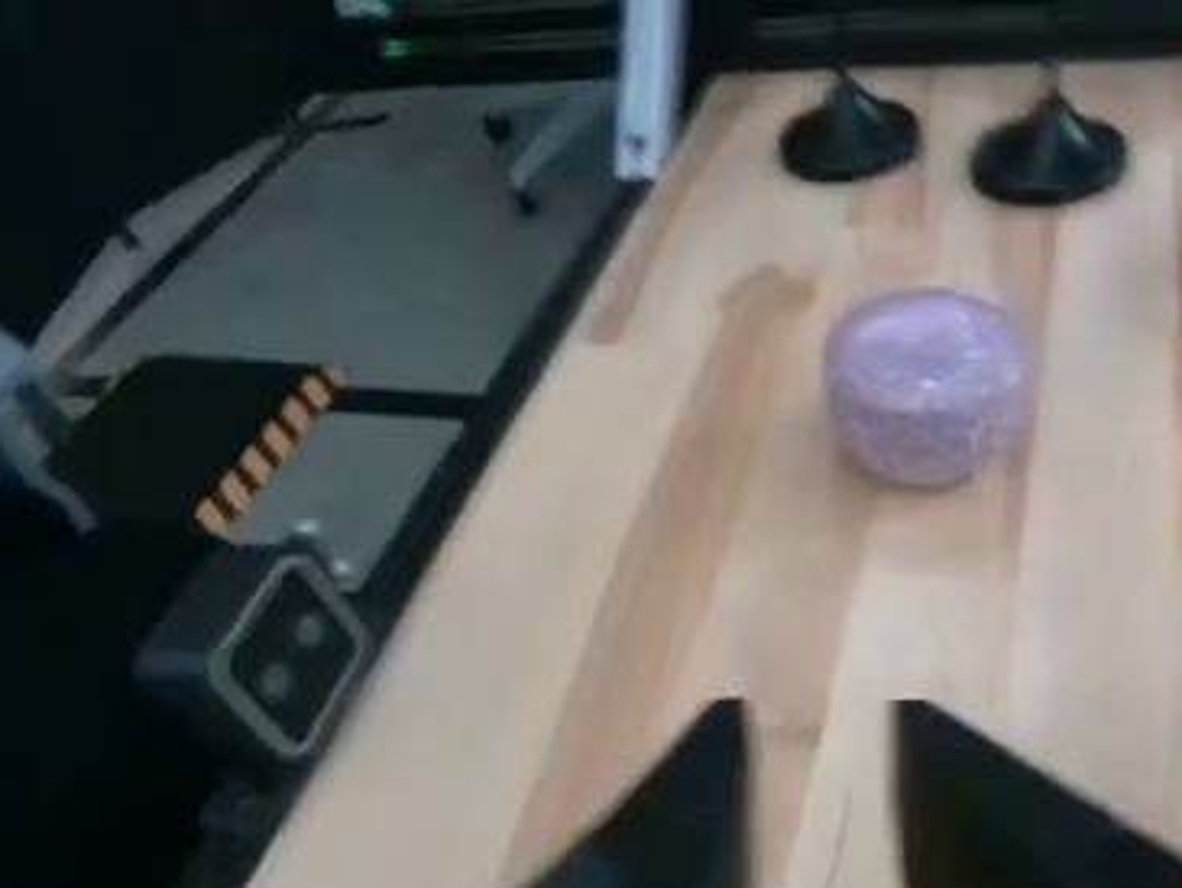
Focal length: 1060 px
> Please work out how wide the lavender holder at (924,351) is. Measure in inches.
2.4
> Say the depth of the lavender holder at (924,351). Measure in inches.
12.6
